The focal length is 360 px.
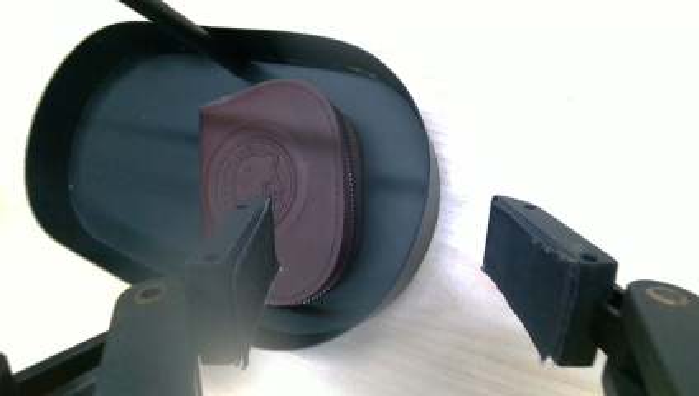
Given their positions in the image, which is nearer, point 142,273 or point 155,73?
point 142,273

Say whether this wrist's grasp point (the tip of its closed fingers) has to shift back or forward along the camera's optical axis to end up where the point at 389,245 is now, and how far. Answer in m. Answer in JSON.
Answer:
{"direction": "forward", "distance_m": 0.061}

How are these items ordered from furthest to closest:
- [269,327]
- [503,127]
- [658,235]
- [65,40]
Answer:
[65,40] → [269,327] → [503,127] → [658,235]

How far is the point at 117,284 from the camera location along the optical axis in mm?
240

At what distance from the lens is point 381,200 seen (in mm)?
178

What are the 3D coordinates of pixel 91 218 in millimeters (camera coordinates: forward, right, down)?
(263, -191, 16)

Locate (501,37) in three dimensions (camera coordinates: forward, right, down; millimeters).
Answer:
(171, 74, -77)

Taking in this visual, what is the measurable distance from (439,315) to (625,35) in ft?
0.477

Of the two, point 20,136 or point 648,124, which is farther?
point 20,136

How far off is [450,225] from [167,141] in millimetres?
195

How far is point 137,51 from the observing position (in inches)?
10.48

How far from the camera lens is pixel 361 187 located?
182 mm

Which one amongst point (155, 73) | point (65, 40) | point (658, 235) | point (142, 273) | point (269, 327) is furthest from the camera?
point (65, 40)

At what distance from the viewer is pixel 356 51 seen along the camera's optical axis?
6.85 inches

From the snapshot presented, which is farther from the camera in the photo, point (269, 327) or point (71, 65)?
point (71, 65)

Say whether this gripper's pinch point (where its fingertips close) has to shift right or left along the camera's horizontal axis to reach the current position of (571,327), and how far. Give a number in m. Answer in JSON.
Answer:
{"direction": "right", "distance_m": 0.035}

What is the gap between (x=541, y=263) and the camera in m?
0.077

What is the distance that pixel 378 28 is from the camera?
19.8 centimetres

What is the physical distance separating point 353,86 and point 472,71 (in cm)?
6.1

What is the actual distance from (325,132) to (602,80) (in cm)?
12.2

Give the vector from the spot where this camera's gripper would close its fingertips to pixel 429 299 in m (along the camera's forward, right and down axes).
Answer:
(0.052, 0.028, 0.040)

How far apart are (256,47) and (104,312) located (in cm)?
20.2

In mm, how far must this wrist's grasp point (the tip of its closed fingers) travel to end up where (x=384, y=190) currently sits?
67

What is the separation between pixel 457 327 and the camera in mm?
158

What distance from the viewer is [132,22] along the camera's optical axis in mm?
233

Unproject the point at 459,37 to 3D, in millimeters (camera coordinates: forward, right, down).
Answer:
(179, 55, -81)

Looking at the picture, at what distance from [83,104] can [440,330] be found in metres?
0.310
